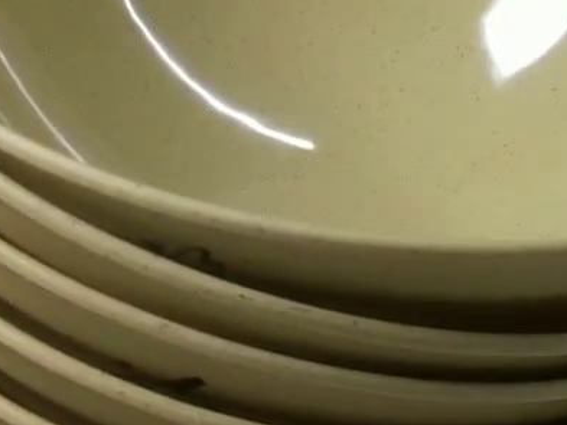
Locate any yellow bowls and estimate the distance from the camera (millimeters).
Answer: (321, 62), 399 mm
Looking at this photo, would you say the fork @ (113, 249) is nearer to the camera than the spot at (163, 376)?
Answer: I don't see any fork in this image.
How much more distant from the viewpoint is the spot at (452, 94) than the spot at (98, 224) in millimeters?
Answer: 156 mm
